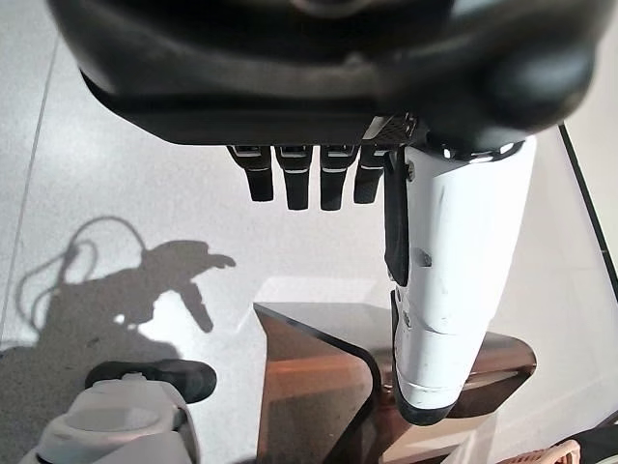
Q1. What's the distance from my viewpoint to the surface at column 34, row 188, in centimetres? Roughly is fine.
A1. 47 cm

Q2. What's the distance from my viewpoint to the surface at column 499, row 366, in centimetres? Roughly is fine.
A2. 37 cm

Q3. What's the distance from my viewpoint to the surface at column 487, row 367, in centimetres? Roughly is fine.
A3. 36 cm

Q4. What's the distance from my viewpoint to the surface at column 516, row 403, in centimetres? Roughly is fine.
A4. 89 cm

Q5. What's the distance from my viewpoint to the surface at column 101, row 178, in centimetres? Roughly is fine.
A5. 52 cm

